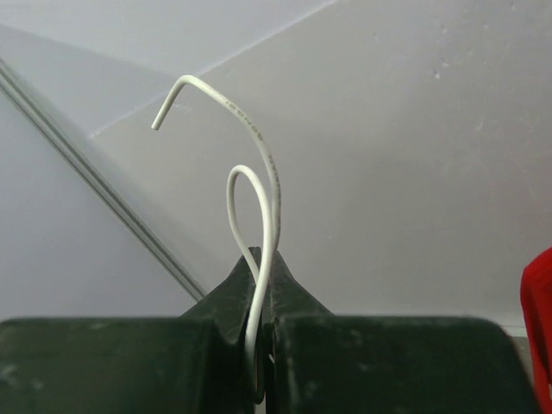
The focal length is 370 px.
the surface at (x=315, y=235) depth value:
688 mm
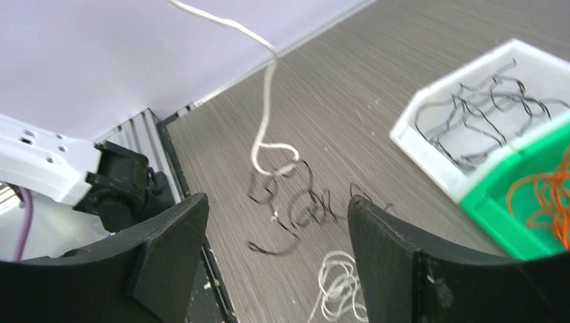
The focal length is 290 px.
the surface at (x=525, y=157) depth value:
270 mm
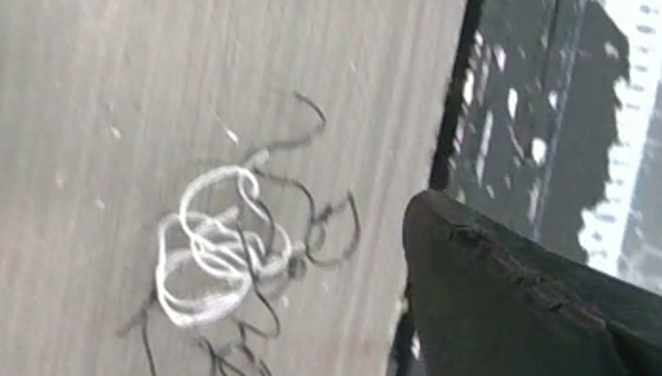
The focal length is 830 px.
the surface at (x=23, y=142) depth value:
355 mm
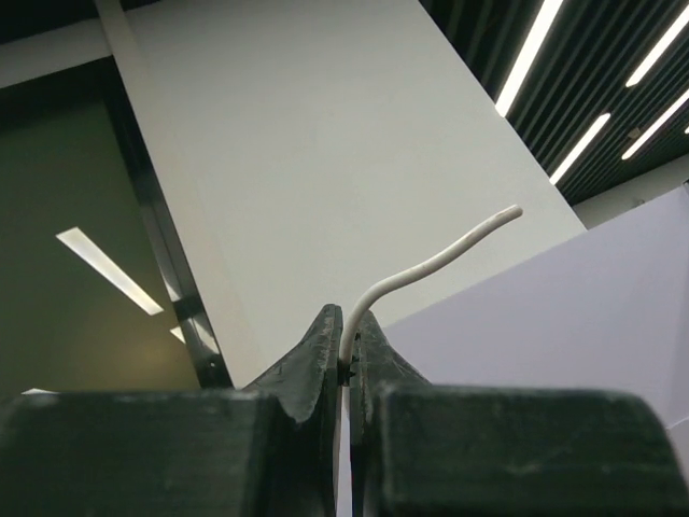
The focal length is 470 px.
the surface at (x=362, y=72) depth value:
1274 mm
